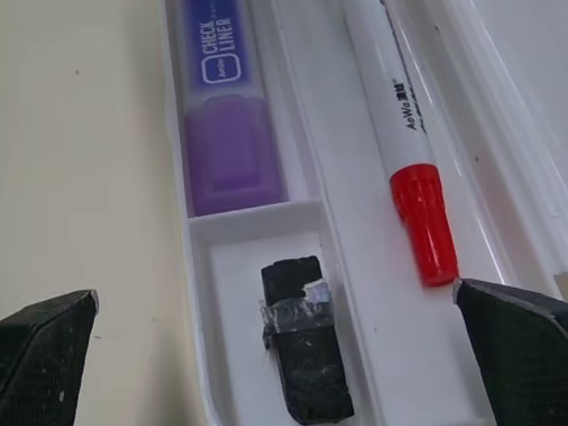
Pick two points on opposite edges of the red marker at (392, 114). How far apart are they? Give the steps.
Physical span ≈ 1.4 cm
Edge pixels: (372, 120), (418, 108)
Span in the image = √((418 - 372)² + (120 - 108)²) = 48 px
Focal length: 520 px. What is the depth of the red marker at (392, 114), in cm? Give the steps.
Depth = focal length · physical span / span in the image = 520 · 1.4 / 48 = 15.2 cm
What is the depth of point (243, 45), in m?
0.17
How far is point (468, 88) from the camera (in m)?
0.16
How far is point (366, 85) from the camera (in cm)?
16.5
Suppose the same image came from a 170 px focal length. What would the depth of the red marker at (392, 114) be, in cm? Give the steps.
Depth = focal length · physical span / span in the image = 170 · 1.4 / 48 = 5.0 cm
